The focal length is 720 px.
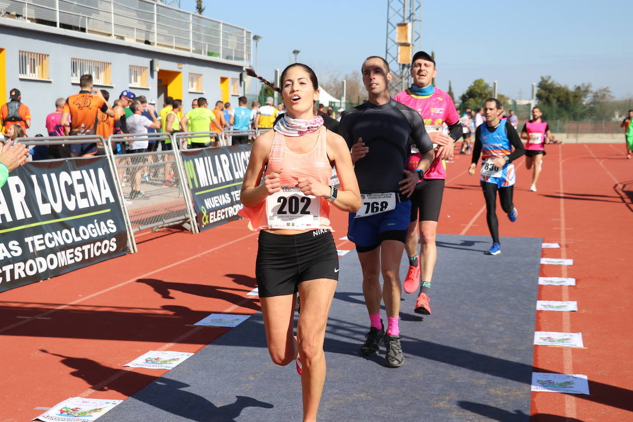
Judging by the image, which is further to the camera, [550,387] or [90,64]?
[90,64]

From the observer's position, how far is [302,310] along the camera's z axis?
3.94 metres

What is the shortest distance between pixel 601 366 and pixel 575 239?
21.6 feet

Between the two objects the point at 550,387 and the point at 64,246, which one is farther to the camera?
the point at 64,246

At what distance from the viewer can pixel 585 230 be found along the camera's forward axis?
12482 millimetres

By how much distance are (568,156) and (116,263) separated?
1267 inches

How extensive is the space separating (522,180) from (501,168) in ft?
44.9

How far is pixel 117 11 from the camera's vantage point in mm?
22973

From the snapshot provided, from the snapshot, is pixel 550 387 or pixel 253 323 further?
pixel 253 323

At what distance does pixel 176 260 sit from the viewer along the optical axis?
31.8 feet

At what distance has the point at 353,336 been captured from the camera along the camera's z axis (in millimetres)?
6247

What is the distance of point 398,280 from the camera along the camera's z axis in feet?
18.3

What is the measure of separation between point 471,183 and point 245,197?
62.0 feet

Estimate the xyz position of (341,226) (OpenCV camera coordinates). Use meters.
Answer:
(0.45, 0.28, 12.84)

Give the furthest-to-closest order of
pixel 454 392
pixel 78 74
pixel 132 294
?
pixel 78 74 > pixel 132 294 > pixel 454 392

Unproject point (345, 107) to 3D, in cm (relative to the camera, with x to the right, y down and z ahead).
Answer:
(190, -685, 4766)

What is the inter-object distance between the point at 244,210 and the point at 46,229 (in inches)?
200

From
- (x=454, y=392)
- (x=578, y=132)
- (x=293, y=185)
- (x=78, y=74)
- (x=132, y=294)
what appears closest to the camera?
(x=293, y=185)

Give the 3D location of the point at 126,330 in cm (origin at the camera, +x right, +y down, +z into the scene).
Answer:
(-169, 106, 640)

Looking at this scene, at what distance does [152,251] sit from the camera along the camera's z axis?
1031cm

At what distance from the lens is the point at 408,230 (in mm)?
7114

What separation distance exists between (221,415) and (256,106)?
745 inches

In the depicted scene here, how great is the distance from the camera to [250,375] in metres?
5.15
